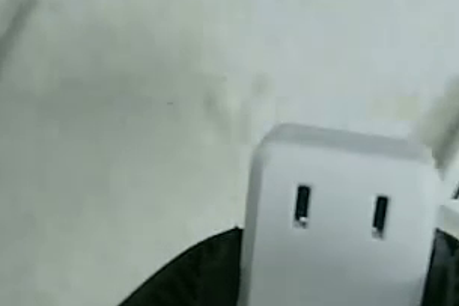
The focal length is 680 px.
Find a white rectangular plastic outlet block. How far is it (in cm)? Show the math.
Pixel: (331, 290)
Edges: (241, 270), (421, 294)
Size in the image = sqrt((421 - 241)^2 + (294 - 270)^2) = 182 px
Real size ≈ 3.3 cm
Depth = focal length * real size / size in the image = 680 * 3.3 / 182 = 12.3 cm
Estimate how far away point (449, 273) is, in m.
0.120
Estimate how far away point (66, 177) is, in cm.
27.4
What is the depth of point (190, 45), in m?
0.261
